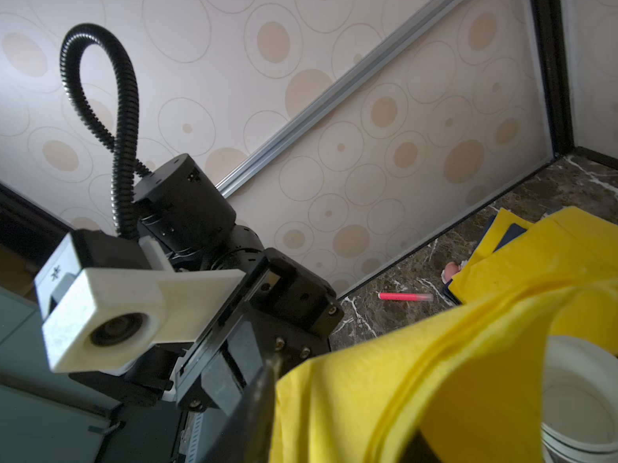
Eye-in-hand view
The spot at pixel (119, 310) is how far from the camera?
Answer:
10.0 cm.
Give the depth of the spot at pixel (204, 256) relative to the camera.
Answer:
20.3 cm.
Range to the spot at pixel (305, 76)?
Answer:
50.0 cm.
